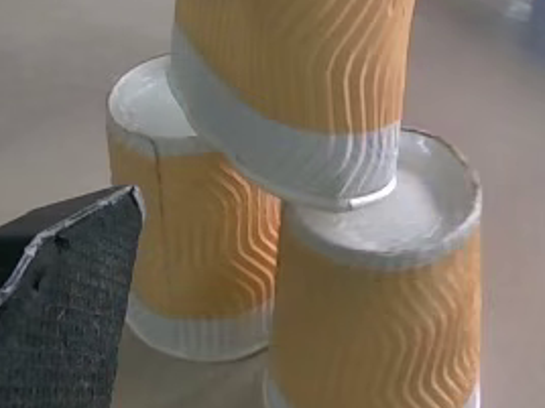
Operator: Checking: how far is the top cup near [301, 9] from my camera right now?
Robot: 18.7 centimeters.
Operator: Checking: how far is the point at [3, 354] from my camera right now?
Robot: 7.0 centimeters.
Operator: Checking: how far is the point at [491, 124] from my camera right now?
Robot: 38.5 centimeters.
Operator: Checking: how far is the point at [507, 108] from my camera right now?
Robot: 39.6 centimeters.
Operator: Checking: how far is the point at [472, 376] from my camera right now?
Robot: 24.7 centimeters.
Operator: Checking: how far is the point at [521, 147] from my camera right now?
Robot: 37.0 centimeters.
